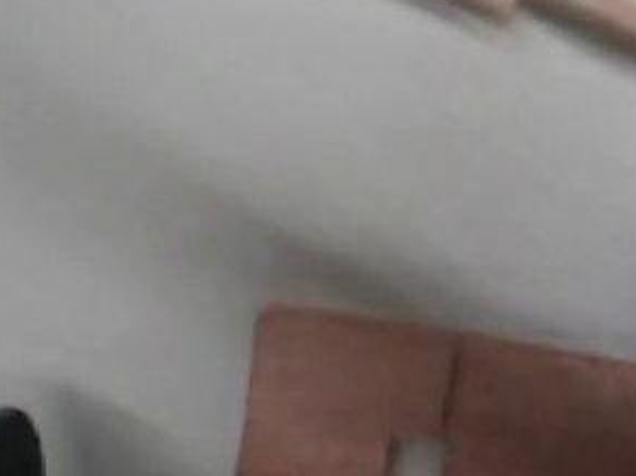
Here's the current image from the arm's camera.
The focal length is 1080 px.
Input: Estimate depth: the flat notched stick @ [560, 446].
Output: Roughly 123 mm.
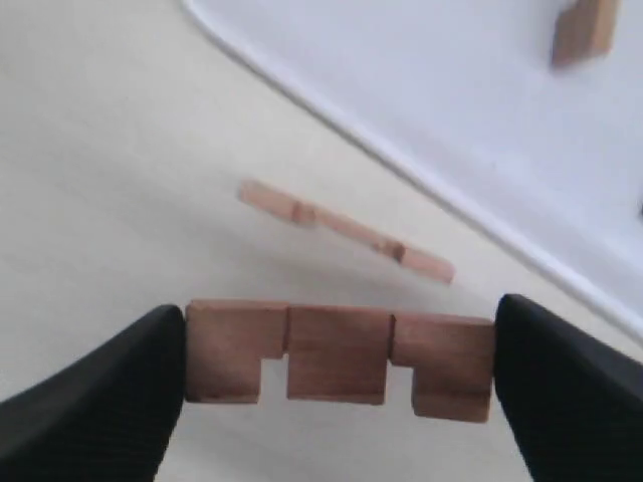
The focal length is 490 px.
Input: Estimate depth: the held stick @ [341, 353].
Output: Roughly 115 mm.
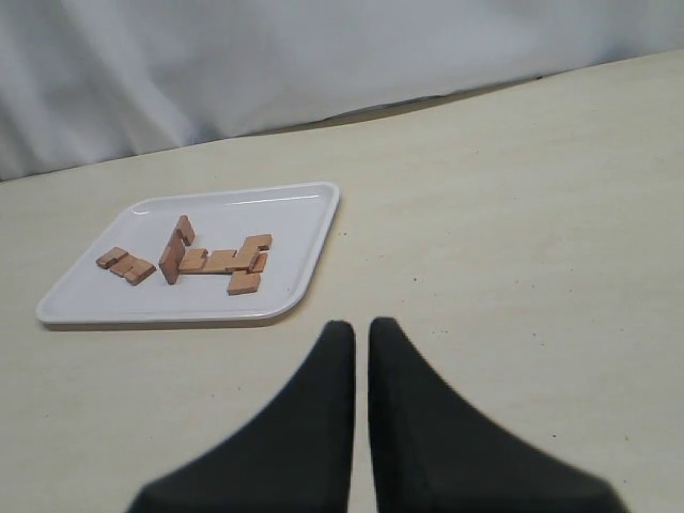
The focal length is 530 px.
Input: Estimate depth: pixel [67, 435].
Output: Roughly 362 mm.
